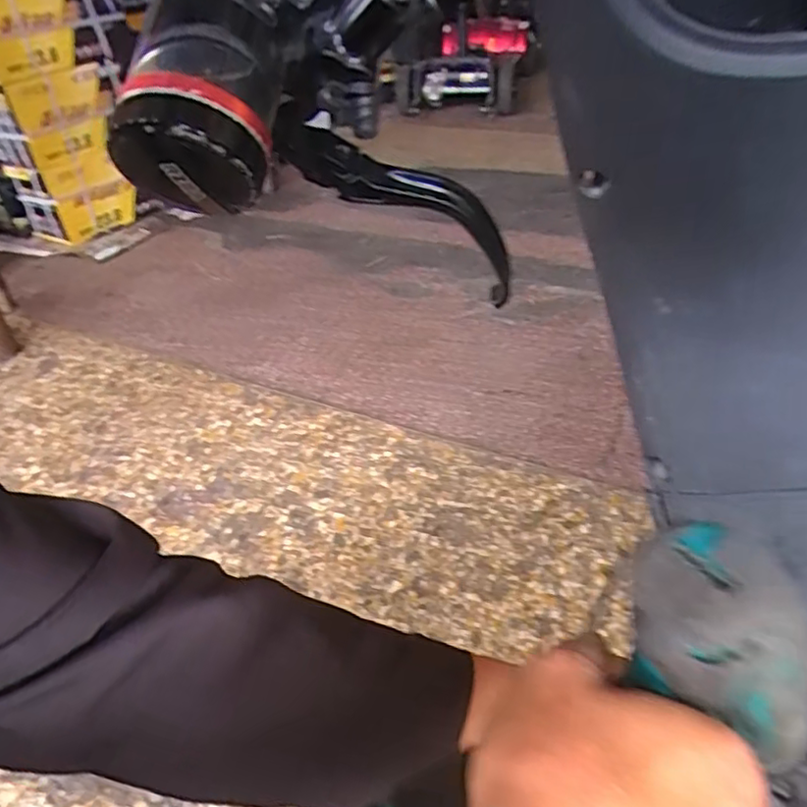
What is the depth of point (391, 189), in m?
0.282
